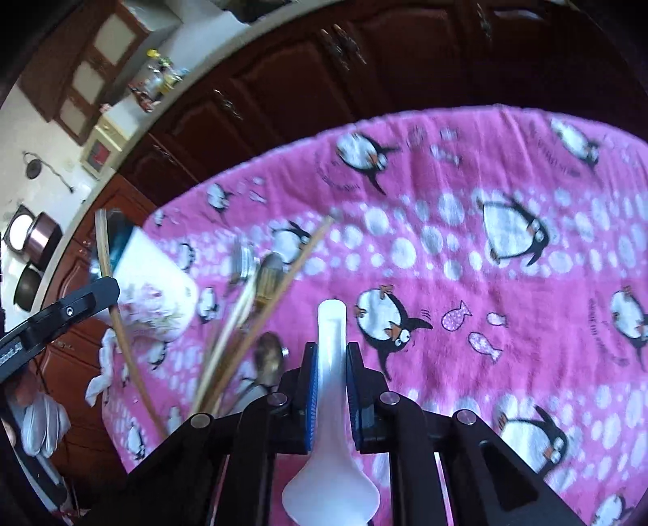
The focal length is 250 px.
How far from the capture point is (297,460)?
13.4 cm

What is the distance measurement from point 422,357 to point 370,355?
0.032 m

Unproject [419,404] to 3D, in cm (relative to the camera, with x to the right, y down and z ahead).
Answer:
(5.2, 6.5, 12.1)

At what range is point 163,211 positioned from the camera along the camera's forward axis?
0.359m

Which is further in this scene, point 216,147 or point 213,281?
point 216,147

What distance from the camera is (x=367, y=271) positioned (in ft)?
0.583

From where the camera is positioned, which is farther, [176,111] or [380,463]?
[176,111]

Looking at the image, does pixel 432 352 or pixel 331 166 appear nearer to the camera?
pixel 432 352

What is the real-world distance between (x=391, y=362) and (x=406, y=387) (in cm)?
1.8

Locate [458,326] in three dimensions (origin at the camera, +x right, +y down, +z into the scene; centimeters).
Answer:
(7.8, 2.3, 13.2)

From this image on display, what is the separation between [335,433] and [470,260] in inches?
5.17

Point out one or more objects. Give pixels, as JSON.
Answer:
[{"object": "white rag", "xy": [106, 368]}]

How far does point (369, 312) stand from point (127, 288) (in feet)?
0.719

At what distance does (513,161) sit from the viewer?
12.5 centimetres

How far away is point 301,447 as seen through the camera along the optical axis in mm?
61

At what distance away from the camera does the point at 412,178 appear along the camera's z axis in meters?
0.170

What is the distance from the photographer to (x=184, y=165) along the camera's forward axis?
85.0cm

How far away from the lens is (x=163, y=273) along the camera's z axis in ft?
0.736
